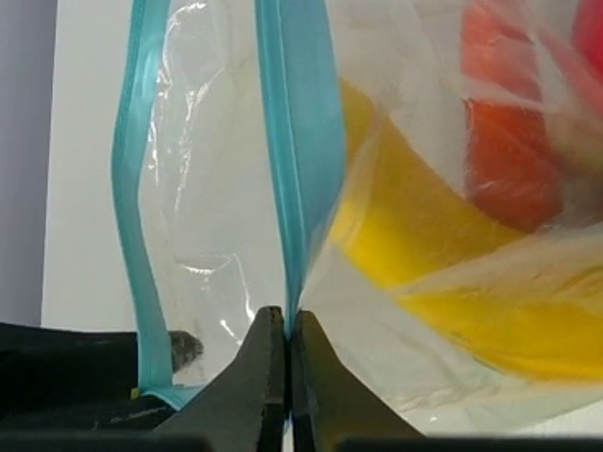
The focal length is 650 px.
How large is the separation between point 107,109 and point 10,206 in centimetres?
20.1

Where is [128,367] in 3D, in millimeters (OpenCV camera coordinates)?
(-65, 53, 241)

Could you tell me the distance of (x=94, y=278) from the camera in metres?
0.634

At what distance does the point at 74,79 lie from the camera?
647mm

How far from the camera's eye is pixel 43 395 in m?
0.232

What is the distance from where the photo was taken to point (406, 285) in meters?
0.246

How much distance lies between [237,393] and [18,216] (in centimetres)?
70.8

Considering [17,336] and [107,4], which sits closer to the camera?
[17,336]

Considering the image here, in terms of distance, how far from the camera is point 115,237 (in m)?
0.606

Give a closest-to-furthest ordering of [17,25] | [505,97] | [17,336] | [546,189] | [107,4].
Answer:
[17,336] < [546,189] < [505,97] < [107,4] < [17,25]

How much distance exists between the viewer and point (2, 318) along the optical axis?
734mm

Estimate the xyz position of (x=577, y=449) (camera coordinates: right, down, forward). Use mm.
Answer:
(14, 12, 33)

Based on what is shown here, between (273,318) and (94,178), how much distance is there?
534 mm

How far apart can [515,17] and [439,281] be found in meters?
0.150

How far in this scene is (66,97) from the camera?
65.8cm

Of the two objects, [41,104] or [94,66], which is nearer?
[94,66]

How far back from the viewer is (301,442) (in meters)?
0.074

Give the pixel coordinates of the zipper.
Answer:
(276, 86)
